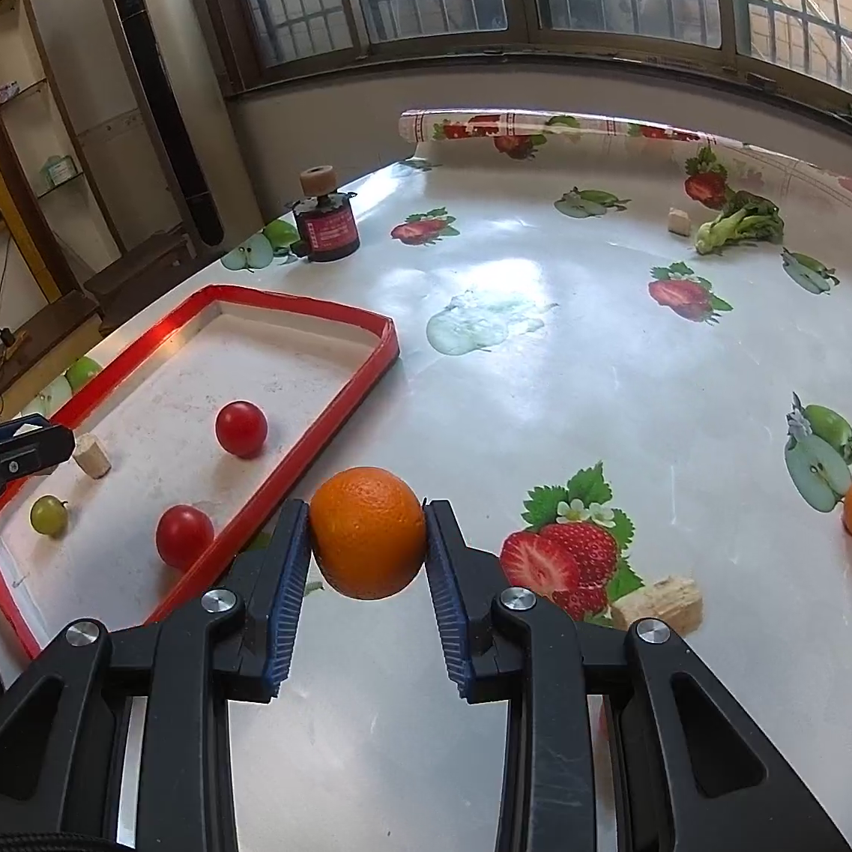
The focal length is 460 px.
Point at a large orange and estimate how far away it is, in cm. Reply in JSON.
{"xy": [366, 518], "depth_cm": 10.5}
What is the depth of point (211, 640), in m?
0.066
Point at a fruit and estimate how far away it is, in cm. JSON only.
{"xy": [183, 532], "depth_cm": 21.5}
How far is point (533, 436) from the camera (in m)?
0.246
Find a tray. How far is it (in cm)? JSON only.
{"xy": [303, 360], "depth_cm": 33.5}
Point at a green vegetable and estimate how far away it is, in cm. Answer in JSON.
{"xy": [740, 214], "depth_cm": 32.9}
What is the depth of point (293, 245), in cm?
45.0
